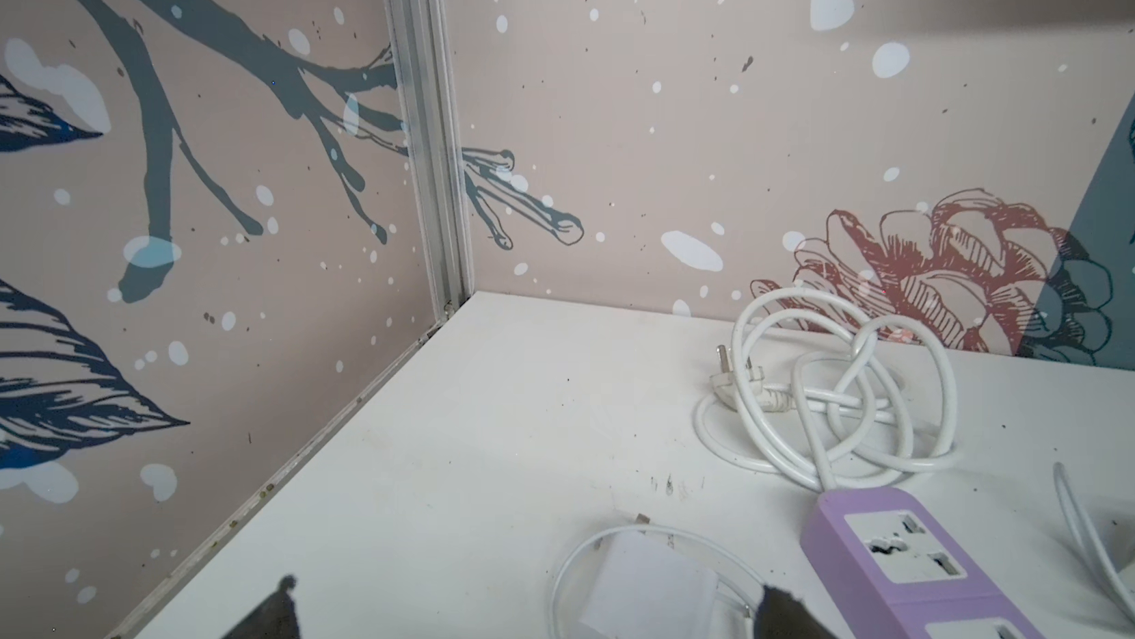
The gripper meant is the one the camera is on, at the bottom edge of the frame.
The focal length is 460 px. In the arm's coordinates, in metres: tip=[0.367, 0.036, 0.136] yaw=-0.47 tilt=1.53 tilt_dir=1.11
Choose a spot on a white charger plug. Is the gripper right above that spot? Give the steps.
White charger plug: pixel (643, 628)
Spot straight below the gripper: below the image
Gap right in the image ≈ 0.047 m
Gap up in the image ≈ 0.053 m
Image right, in the arm's axes = (cos(yaw), sin(yaw)) = (cos(-0.47), sin(-0.47)) = (0.892, -0.453)
Image up, in the arm's axes = (-sin(yaw), cos(yaw)) = (0.453, 0.892)
Move = gap right · image right + gap up · image up = 0.047 · (0.892, -0.453) + 0.053 · (0.453, 0.892) = (0.066, 0.026) m
Target = tip + move = (0.367, 0.036) + (0.066, 0.026) = (0.433, 0.062) m
Distance to move = √(0.066² + 0.026²) = 0.071 m
Lined up (within 0.02 m)? 0.071 ≥ 0.02, so no
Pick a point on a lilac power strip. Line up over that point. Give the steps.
Lilac power strip: pixel (976, 628)
Spot straight below the gripper: below the image
Gap right in the image ≈ 0.177 m
Gap up in the image ≈ 0.049 m
Image right, in the arm's axes = (cos(yaw), sin(yaw)) = (cos(-0.47), sin(-0.47)) = (0.892, -0.453)
Image up, in the arm's axes = (-sin(yaw), cos(yaw)) = (0.453, 0.892)
Move = gap right · image right + gap up · image up = 0.177 · (0.892, -0.453) + 0.049 · (0.453, 0.892) = (0.180, -0.036) m
Target = tip + move = (0.367, 0.036) + (0.180, -0.036) = (0.547, 0.000) m
Distance to move = √(0.180² + (-0.036)²) = 0.184 m
Lined up to begin with (within 0.02 m)? 0.184 ≥ 0.02, so no
